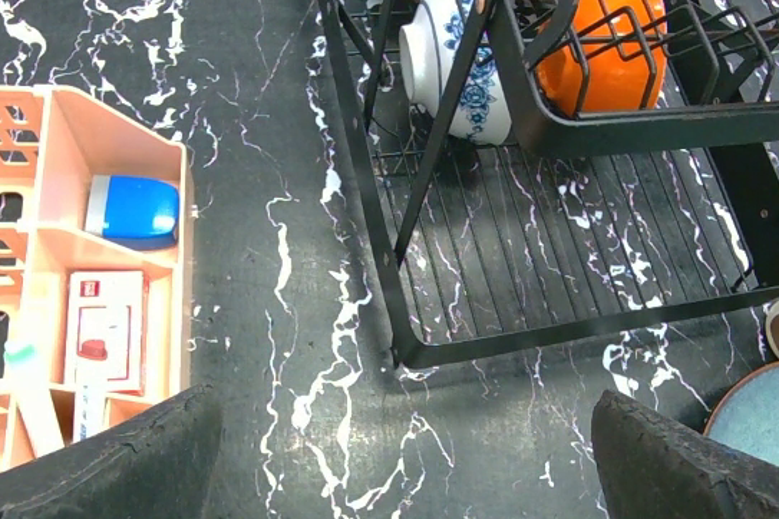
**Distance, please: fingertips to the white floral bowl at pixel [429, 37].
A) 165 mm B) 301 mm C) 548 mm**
B

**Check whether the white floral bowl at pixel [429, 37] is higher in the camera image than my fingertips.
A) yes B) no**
A

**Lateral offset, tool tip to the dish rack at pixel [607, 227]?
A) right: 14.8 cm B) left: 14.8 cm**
A

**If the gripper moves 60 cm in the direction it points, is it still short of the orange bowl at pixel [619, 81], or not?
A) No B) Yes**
A

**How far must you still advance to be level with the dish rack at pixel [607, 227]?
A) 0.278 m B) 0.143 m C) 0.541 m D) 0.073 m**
A

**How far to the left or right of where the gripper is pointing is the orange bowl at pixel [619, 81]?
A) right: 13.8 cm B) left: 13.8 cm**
A

